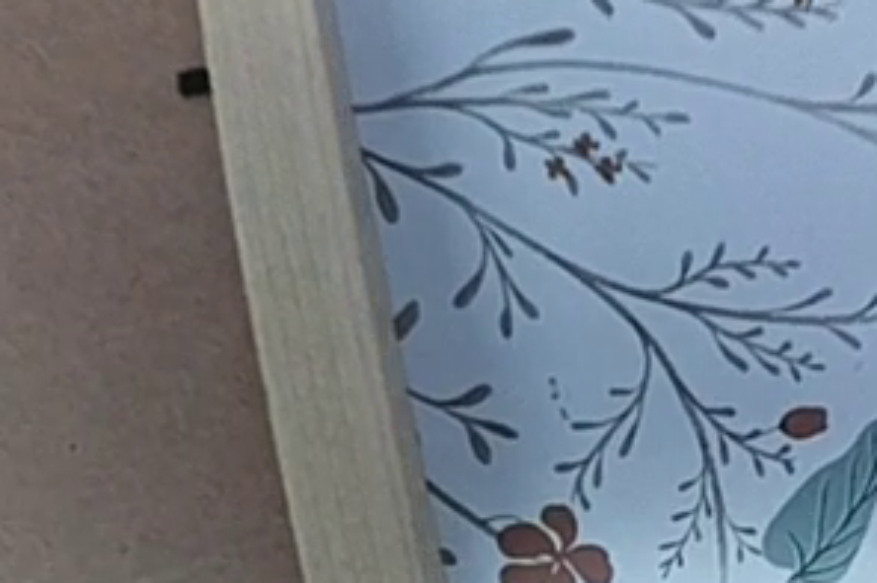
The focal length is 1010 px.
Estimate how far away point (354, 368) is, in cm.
15.3
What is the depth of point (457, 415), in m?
0.170
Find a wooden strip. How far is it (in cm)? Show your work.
Pixel: (291, 152)
Opposite edges: (277, 436), (407, 410)
Span in the image = sqrt((407 - 277)**2 + (436 - 410)**2) = 133 px
True span ~ 2.1 cm
Distance = focal length * true span / span in the image = 1010 * 2.1 / 133 = 15.9 cm
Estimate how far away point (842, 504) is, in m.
0.168
